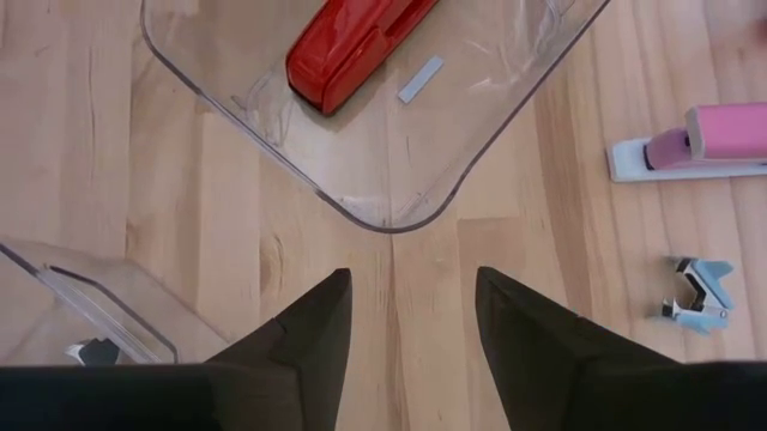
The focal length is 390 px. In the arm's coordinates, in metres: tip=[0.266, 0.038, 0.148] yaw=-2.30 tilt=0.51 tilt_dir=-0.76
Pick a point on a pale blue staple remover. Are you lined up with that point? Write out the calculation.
Pale blue staple remover: pixel (698, 291)
Spot straight below the gripper: (391, 279)
Offset right in the picture ≈ 0.210 m
Offset up in the picture ≈ -0.008 m
Picture right, in the arm's axes = (cos(yaw), sin(yaw)) = (cos(-2.30), sin(-2.30)) = (-0.666, -0.746)
Picture up, in the arm's axes = (-sin(yaw), cos(yaw)) = (0.746, -0.666)
Move = offset right × picture right + offset up × picture up = 0.210 × (-0.666, -0.746) + (-0.008) × (0.746, -0.666) = (-0.146, -0.151) m
Goal = tip + move = (0.266, 0.038) + (-0.146, -0.151) = (0.120, -0.113) m
Distance to move = √((-0.146)² + (-0.151)²) = 0.210 m
Lined up (within 0.02 m)? 0.210 ≥ 0.02, so no
